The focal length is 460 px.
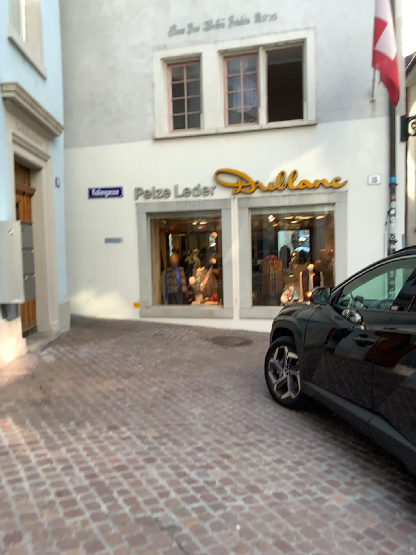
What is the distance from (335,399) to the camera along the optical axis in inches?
137

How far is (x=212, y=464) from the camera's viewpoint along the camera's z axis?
3.12 metres

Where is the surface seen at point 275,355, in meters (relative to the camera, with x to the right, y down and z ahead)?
(0.69, 0.83, 4.78)

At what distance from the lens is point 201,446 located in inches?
134

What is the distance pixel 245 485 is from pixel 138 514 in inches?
28.6

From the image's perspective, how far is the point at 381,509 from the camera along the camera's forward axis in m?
2.73

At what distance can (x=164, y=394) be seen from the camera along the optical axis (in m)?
4.56

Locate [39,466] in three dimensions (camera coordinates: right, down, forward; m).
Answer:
(-1.07, 1.20, 2.89)

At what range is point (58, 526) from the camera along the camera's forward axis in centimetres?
228

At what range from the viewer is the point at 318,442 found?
3689mm

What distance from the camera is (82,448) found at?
126 inches

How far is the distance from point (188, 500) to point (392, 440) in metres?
1.50

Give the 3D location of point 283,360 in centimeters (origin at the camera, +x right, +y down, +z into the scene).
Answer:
(76, 85, 464)

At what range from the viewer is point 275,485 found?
2.90 meters
